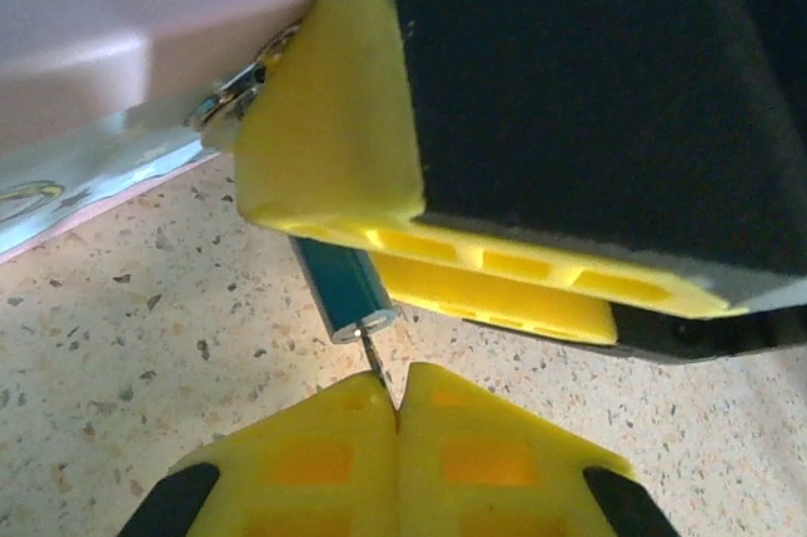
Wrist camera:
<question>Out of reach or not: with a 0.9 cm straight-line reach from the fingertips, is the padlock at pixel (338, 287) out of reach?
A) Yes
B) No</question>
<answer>A) Yes</answer>
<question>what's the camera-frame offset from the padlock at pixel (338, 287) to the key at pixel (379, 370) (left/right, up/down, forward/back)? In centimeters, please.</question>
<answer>Right 0.7 cm, down 1.2 cm, back 0.4 cm.</answer>
